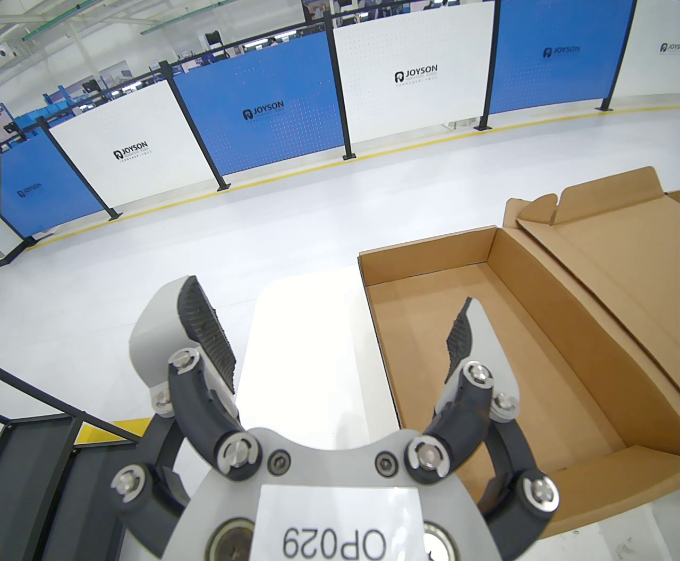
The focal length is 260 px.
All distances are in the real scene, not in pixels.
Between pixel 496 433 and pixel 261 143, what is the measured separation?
2.86 m

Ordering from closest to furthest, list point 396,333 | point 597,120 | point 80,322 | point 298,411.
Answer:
point 298,411, point 396,333, point 80,322, point 597,120

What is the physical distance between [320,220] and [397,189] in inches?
26.37

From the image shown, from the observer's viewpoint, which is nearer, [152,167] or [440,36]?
[440,36]

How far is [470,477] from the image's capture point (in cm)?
22.6

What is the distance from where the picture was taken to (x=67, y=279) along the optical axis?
2.08 m

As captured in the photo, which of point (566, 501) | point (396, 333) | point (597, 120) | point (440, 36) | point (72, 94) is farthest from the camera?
point (72, 94)

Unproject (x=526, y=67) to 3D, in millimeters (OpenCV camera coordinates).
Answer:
(1856, -2025, 2181)

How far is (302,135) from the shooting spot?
2.46 m

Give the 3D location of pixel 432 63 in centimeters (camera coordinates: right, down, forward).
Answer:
(93.1, -196.4, 215.9)

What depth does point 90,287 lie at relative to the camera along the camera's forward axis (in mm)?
1914

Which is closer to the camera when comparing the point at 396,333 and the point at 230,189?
the point at 396,333

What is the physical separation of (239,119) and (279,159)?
0.48 metres

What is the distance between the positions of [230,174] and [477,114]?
259.0 cm

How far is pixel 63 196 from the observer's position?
100.96 inches

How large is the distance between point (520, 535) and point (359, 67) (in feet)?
9.46

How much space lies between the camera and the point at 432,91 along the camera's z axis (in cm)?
231.6

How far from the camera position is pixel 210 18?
2791 mm

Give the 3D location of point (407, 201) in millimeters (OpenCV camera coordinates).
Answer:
(584, -607, 1861)

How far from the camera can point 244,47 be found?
2.02 metres

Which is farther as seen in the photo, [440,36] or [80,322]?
[440,36]

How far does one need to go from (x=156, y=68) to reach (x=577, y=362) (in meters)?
3.25

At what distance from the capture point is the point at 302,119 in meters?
2.36
